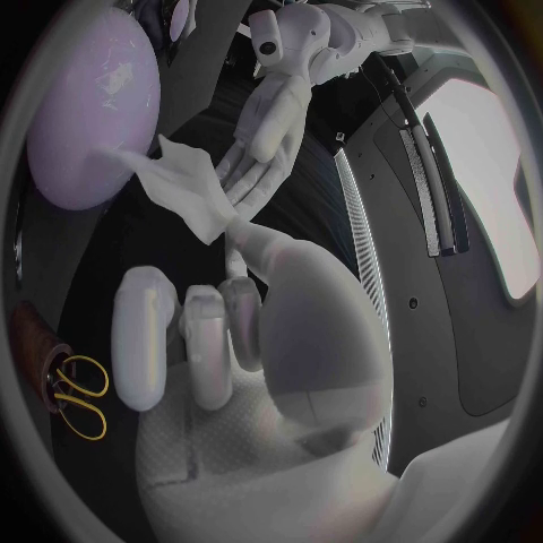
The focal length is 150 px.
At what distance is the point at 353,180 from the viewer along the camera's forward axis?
1.847m

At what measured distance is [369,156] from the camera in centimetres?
164.3

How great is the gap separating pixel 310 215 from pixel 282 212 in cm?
34.0

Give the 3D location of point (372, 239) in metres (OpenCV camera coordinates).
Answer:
(1.142, -0.277, 1.405)

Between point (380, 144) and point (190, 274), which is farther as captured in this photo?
point (380, 144)

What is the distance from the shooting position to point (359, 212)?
1.643 meters

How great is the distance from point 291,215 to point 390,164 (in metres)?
1.495

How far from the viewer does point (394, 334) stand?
969 millimetres

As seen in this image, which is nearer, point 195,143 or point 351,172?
point 195,143

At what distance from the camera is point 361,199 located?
1.663 metres

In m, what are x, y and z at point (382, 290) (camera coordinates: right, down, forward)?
(1.065, 0.140, 1.163)

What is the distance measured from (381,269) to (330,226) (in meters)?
0.616

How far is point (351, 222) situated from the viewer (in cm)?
171.9

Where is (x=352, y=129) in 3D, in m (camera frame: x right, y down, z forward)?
(1.495, -1.996, 1.986)

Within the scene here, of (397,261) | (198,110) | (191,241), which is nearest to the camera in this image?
(198,110)

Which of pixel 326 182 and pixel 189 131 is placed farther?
pixel 326 182

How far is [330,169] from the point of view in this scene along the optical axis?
2.040m

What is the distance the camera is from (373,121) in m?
1.618

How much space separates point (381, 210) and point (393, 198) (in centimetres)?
17.5

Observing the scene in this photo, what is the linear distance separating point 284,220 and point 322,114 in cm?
220.6

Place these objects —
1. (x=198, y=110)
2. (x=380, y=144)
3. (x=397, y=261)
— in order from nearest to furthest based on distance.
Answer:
(x=198, y=110), (x=397, y=261), (x=380, y=144)

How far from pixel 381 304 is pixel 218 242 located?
4.495ft

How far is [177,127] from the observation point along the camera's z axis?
361 millimetres
